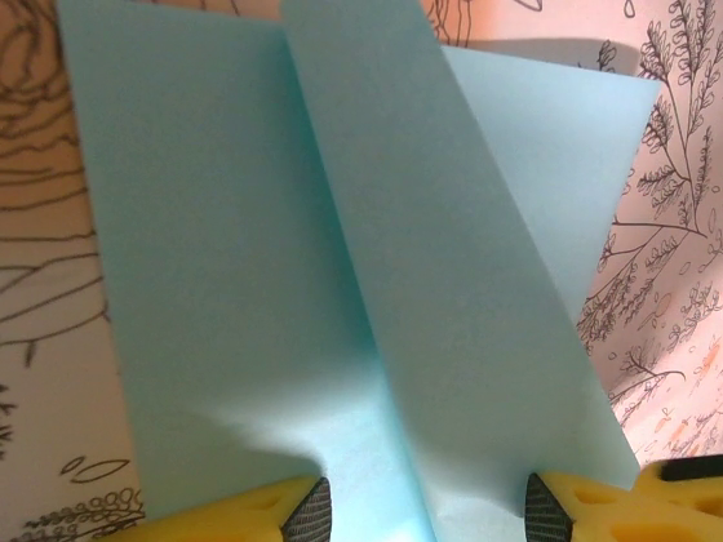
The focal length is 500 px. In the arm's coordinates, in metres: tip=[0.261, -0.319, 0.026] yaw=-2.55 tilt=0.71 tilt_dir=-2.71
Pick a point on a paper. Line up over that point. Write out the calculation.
Paper: at (253, 367)
Where the gripper would land: (427, 494)
Offset right in the picture ~ -0.022 m
Offset up in the picture ~ 0.034 m
Picture right, in the arm's axes = (cos(yaw), sin(yaw)) = (cos(-2.55), sin(-2.55)) = (-0.830, -0.558)
Picture up, in the arm's axes = (-sin(yaw), cos(yaw)) = (0.558, -0.830)
Move = offset right * picture right + offset up * picture up = -0.022 * (-0.830, -0.558) + 0.034 * (0.558, -0.830) = (0.037, -0.016) m
Target = tip + move = (0.261, -0.319) + (0.037, -0.016) = (0.298, -0.335) m
Length of the move = sqrt(0.037**2 + (-0.016)**2) = 0.040 m
Lined up to begin with (within 0.02 m)? 0.040 >= 0.02, so no
